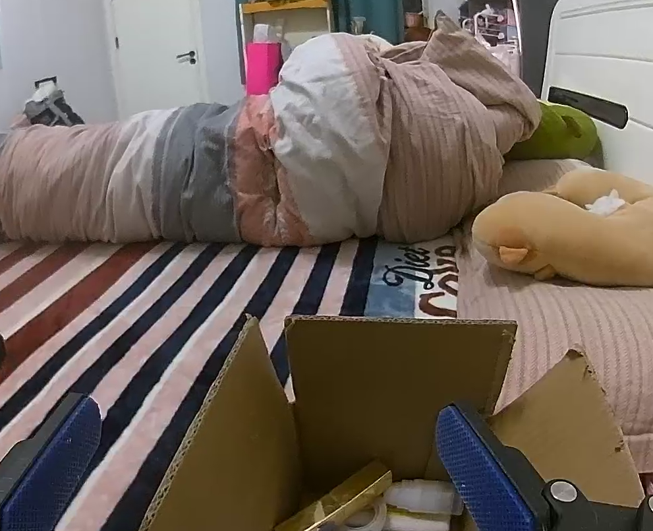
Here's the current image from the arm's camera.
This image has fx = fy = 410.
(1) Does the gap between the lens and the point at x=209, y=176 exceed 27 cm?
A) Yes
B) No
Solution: A
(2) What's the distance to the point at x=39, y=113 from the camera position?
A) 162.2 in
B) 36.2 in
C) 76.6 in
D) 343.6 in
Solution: C
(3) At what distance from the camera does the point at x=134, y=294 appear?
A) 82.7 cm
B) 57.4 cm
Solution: B
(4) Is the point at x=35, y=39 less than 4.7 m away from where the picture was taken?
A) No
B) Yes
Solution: B
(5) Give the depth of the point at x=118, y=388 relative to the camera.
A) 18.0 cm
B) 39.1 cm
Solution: B
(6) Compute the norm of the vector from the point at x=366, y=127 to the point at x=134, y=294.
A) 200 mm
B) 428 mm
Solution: B
